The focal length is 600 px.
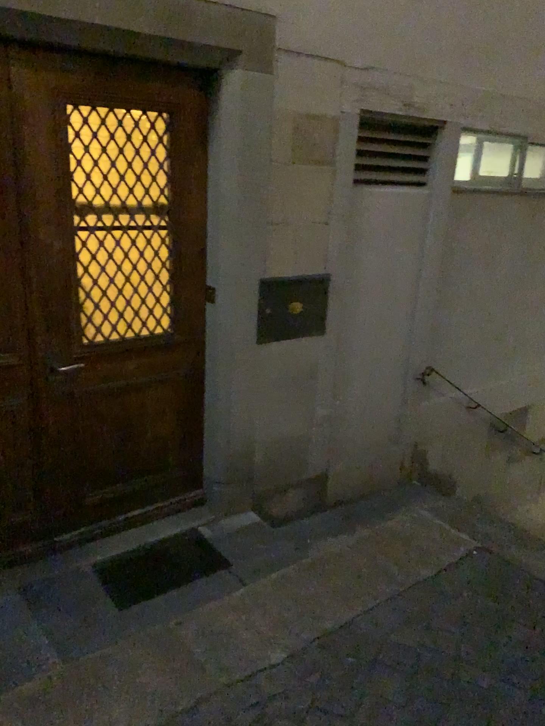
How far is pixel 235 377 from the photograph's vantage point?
3.17m

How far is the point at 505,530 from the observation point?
101 inches

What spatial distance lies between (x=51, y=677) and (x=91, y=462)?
1442mm

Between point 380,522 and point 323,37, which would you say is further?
point 323,37

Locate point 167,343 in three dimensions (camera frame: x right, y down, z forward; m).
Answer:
(-0.53, -0.06, 3.07)

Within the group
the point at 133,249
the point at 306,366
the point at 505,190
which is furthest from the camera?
the point at 505,190

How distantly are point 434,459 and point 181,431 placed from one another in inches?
87.1

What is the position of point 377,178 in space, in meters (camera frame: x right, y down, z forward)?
(0.61, -1.02, 3.50)

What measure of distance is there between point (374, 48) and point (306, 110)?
52 cm

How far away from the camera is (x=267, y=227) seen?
3.04 m

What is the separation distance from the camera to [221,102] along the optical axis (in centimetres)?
274

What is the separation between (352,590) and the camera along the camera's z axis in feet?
6.86

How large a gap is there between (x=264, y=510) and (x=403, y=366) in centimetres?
136

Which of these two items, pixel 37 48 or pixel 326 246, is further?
pixel 326 246

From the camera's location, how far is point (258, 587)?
2.06 meters

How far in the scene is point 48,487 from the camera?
2.89m

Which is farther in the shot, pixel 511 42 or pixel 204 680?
pixel 511 42

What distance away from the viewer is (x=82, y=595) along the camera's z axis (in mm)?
2695

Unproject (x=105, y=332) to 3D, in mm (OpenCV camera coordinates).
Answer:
(-786, -110, 2857)

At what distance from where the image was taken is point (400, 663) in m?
1.78

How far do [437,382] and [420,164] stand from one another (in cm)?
155

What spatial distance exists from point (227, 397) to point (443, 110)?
2114mm

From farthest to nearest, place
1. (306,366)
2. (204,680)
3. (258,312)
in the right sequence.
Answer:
1. (306,366)
2. (258,312)
3. (204,680)
